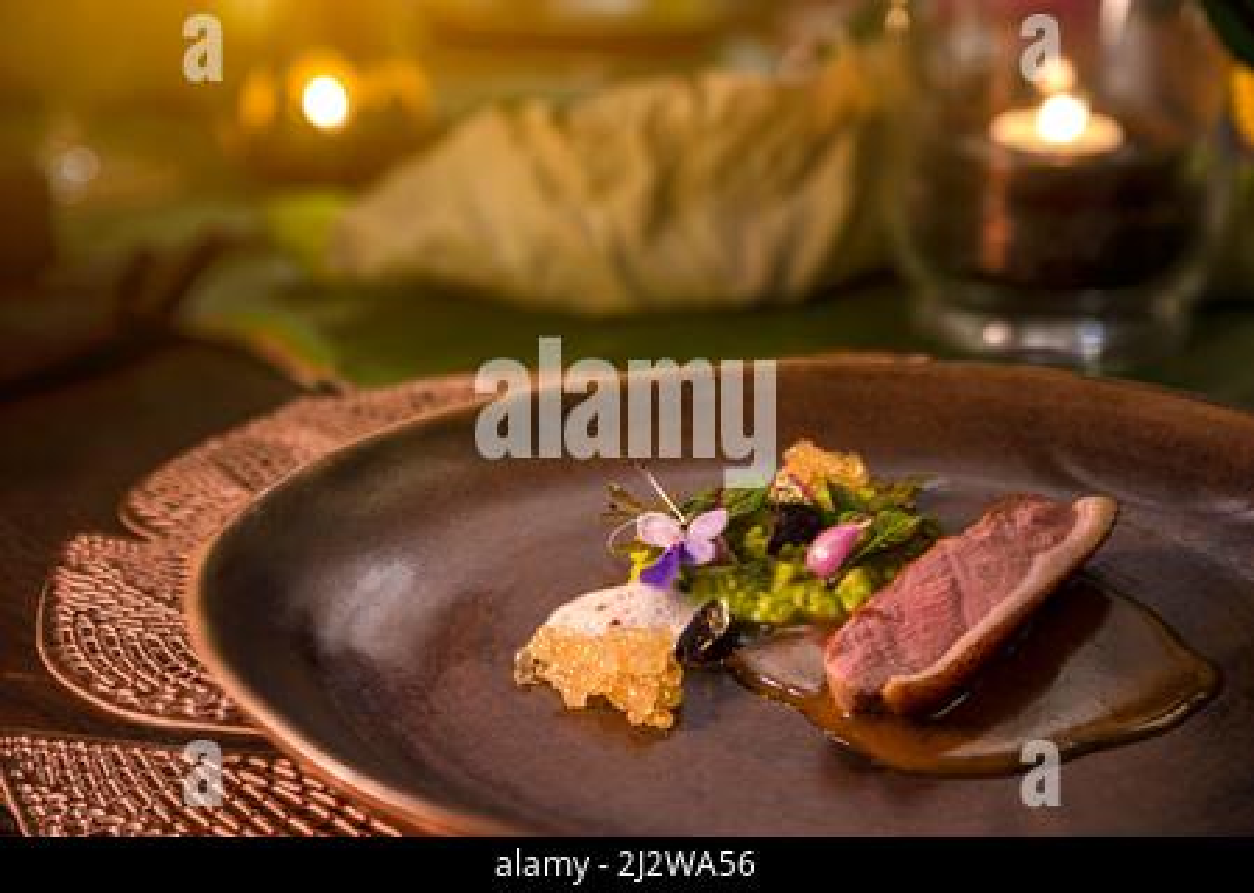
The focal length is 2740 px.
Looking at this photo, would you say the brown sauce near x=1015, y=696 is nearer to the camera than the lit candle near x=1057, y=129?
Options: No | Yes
Yes
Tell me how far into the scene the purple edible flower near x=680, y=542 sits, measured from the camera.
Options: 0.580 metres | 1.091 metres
0.580 metres
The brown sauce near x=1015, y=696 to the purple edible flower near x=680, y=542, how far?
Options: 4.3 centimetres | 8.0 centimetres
8.0 centimetres
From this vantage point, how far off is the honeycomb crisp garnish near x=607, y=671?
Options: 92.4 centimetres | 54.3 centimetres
54.3 centimetres
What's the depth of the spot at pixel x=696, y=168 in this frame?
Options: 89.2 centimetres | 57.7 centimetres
89.2 centimetres
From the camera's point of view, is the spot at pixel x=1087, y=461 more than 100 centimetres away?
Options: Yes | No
No
